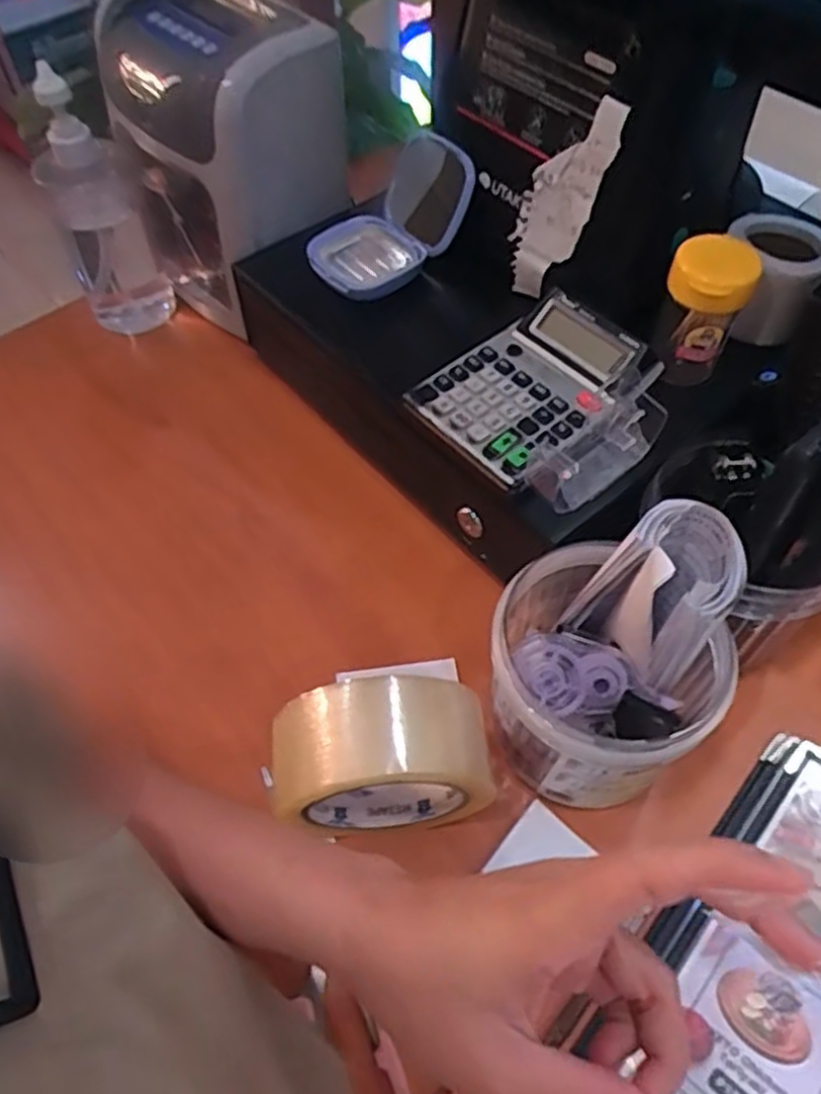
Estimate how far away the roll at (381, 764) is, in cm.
37.6
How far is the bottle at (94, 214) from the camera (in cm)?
58.9
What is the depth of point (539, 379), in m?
0.423
